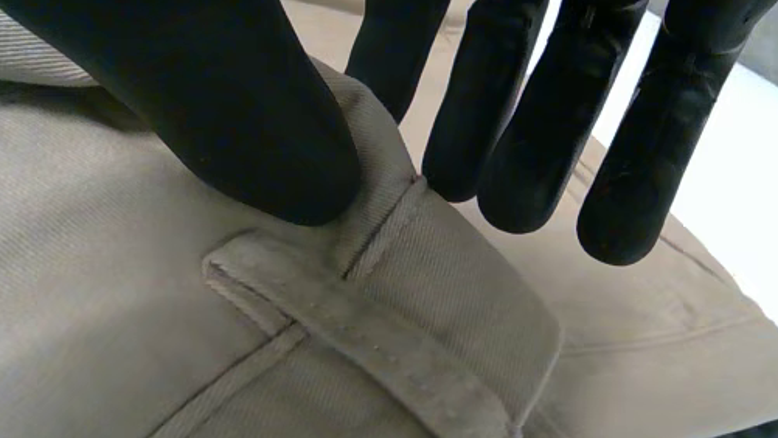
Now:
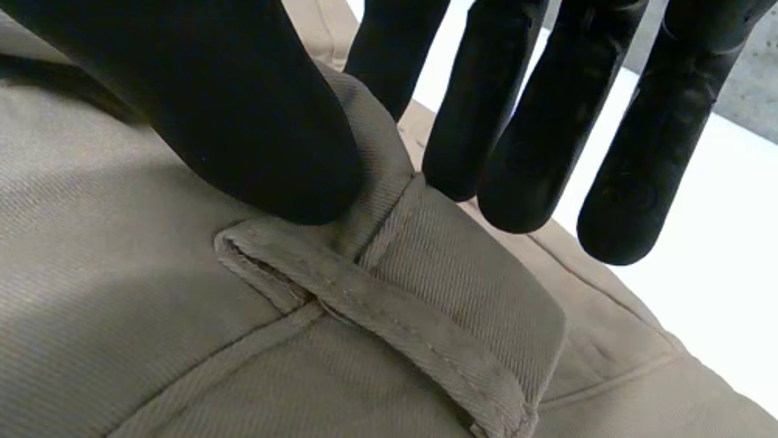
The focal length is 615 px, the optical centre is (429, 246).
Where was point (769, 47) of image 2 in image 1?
out of view
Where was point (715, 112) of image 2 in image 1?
out of view
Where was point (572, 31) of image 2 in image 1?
on the gripper
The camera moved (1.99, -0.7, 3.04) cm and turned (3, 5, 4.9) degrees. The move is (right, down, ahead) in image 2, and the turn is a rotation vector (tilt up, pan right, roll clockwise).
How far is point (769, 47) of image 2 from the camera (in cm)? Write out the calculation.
In image 1: out of view, so can't triangulate
Depth ≈ 55.8 cm
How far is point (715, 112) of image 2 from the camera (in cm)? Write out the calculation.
In image 1: out of view, so can't triangulate
Depth ≈ 59.9 cm
